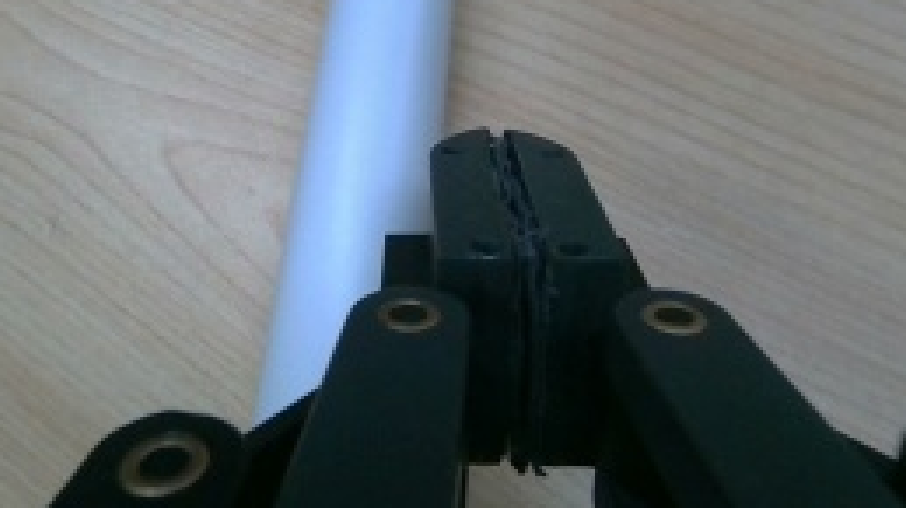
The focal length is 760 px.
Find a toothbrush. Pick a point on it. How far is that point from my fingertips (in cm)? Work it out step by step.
Where the fingertips would meet: pixel (492, 187), depth ≈ 11.2 cm
Toothbrush: pixel (376, 127), depth ≈ 13.4 cm
Ahead = object depth - fingertip depth = 13.4 - 11.2 = 2.2 cm
Right of the fingertips ≈ -1.9 cm
Down from the fingertips ≈ -0.9 cm
Total distance = √(ahead² + right² + down²) = √(2.2² + (-1.9)² + (-0.9)²) = 3.0 cm
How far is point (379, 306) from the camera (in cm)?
7.2
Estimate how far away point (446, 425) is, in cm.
5.7
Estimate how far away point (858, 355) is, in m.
0.127
